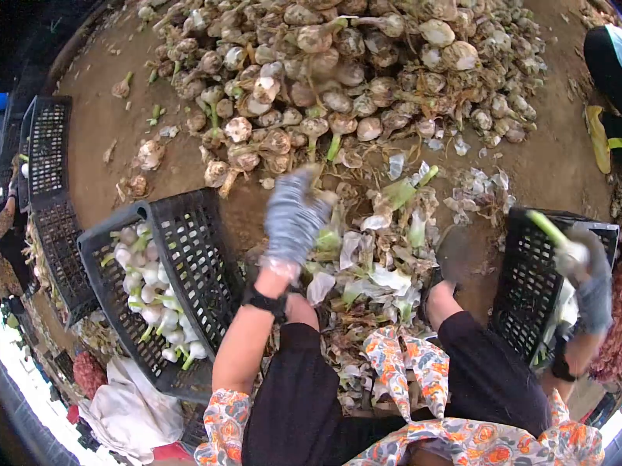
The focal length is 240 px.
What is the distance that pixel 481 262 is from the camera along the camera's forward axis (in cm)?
48.5

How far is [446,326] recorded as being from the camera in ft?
1.267

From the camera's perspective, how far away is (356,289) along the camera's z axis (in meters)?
0.508

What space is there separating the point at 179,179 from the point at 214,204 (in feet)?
0.453

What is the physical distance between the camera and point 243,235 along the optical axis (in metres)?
0.533

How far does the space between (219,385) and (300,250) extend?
0.769ft

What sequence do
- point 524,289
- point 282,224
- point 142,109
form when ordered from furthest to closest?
1. point 142,109
2. point 524,289
3. point 282,224

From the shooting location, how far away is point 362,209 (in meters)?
0.495

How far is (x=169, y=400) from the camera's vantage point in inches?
27.96

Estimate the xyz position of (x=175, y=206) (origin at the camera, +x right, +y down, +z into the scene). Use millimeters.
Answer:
(-236, -46, 365)

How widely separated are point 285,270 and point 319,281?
206 mm

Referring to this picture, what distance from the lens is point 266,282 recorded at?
0.986 feet

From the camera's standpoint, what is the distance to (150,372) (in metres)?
0.444

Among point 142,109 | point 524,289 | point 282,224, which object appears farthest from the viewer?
point 142,109

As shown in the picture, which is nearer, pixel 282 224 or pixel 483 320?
pixel 282 224

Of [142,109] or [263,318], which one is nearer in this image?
[263,318]

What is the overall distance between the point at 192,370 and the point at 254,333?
15.82 inches

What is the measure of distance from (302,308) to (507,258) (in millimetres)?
535

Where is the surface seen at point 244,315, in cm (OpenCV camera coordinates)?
(-8.9, 10.8, 29.4)

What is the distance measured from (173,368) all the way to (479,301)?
0.855 m

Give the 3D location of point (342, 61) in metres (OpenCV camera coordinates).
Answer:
(0.046, -0.288, 0.321)

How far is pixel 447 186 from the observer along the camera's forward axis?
0.459 metres
